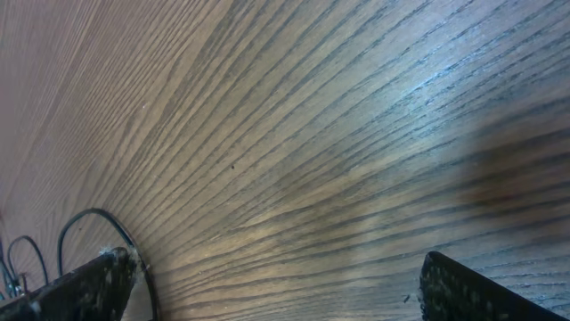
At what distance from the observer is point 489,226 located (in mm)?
112

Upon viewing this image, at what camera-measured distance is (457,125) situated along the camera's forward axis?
113 mm

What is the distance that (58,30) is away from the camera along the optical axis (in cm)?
28.8

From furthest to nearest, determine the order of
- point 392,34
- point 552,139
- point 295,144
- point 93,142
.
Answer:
point 93,142 > point 295,144 > point 392,34 > point 552,139

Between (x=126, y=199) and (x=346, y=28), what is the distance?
23.5 cm

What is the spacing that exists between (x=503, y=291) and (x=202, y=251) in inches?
7.27

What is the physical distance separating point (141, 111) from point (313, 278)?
0.587 feet

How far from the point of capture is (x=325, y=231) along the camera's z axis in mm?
152

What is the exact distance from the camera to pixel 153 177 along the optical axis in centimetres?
23.2

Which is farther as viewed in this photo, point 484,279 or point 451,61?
point 451,61

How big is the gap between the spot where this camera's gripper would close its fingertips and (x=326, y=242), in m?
0.063

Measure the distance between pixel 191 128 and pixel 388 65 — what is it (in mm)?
133

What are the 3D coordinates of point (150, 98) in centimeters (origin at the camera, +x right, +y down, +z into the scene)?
(-10.1, -4.6, 21.9)

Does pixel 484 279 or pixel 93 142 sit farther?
pixel 93 142

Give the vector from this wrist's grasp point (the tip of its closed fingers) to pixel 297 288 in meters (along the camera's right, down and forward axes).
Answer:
(0.009, 0.040, 0.073)

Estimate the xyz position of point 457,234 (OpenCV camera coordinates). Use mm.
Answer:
(72, 31, 118)

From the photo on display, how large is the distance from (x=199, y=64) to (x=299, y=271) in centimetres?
14.2

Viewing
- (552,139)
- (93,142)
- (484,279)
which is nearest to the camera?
(484,279)

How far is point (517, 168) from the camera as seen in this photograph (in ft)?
0.343

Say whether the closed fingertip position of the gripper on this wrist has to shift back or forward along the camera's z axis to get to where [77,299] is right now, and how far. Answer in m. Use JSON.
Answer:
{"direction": "back", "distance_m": 0.025}

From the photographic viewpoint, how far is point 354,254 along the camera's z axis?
0.145 metres

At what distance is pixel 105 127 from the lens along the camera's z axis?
262mm

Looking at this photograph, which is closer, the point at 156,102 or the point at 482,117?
the point at 482,117

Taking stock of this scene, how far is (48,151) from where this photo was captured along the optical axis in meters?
0.345

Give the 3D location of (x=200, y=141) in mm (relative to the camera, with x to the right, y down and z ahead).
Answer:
(-55, -12, 195)

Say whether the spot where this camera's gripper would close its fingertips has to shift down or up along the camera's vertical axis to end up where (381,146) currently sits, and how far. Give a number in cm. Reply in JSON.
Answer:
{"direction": "up", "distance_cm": 4.0}

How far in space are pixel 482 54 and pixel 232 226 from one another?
6.27 inches
